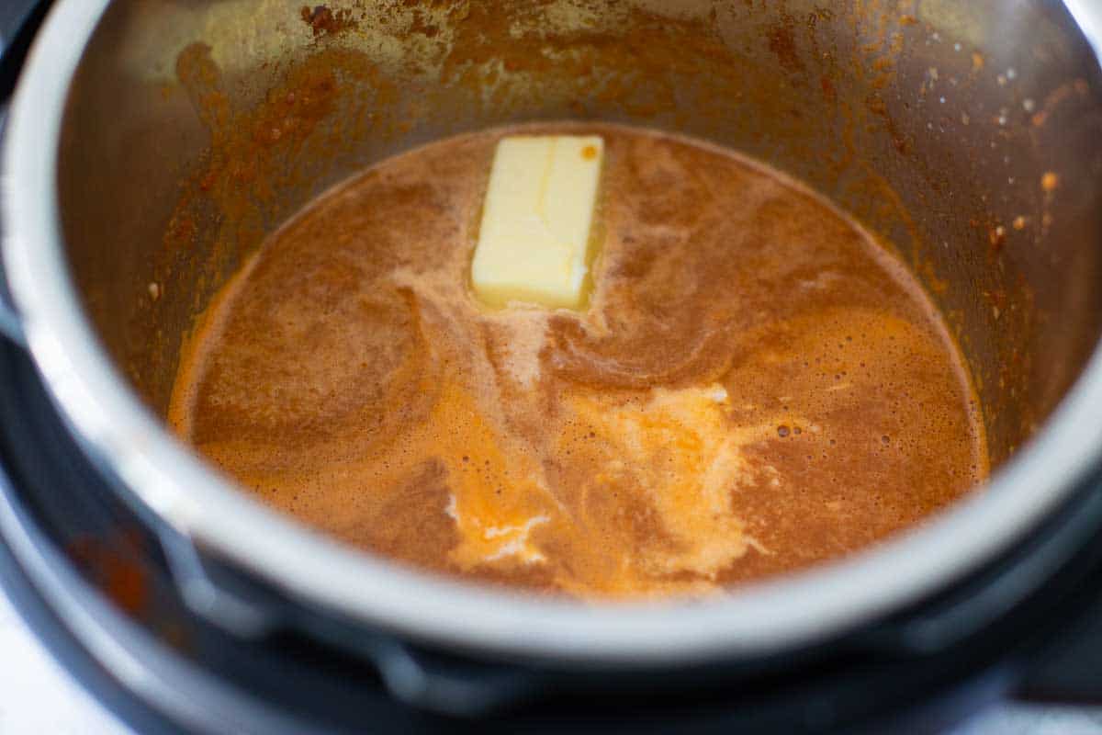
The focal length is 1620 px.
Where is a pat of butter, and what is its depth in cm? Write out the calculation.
Pixel: (539, 221)
Opposite edges: (519, 299), (558, 136)
Size in pixels = √((558 − 519)² + (299 − 136)²) = 168 px
True size ≈ 4.9 cm
Distance = focal length × true size ÷ size in pixels = 1620 × 4.9 ÷ 168 = 47.3 cm
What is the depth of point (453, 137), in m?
0.517
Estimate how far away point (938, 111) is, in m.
0.447
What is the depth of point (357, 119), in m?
0.492
